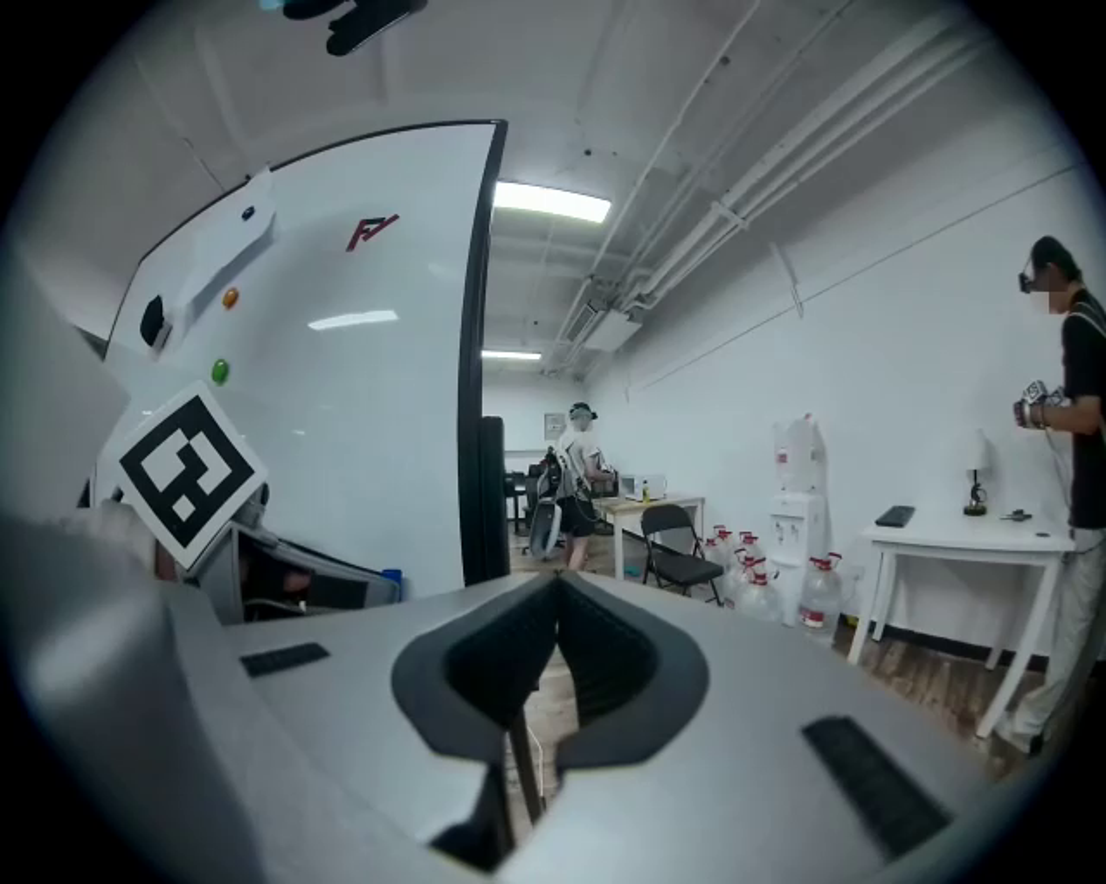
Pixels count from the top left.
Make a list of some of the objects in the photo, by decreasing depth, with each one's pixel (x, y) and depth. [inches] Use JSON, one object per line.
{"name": "clear plastic water jug", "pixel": [726, 546], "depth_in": 68.9}
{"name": "black folding chair", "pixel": [681, 570], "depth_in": 62.6}
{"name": "clear plastic water jug", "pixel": [731, 584], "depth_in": 52.9}
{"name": "clear plastic water jug", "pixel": [759, 599], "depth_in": 40.9}

